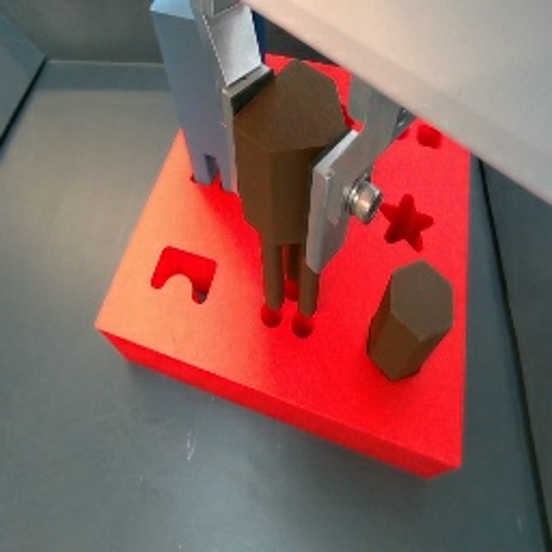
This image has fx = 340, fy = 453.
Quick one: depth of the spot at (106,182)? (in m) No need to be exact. From the viewpoint of this photo, the spot at (106,182) is 0.33 meters away.
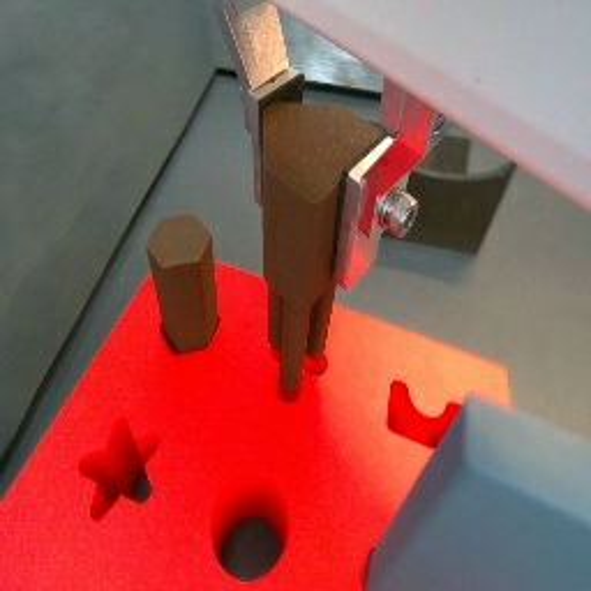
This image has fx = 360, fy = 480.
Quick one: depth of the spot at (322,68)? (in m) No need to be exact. From the viewpoint of this photo, the spot at (322,68) is 0.50 meters away.
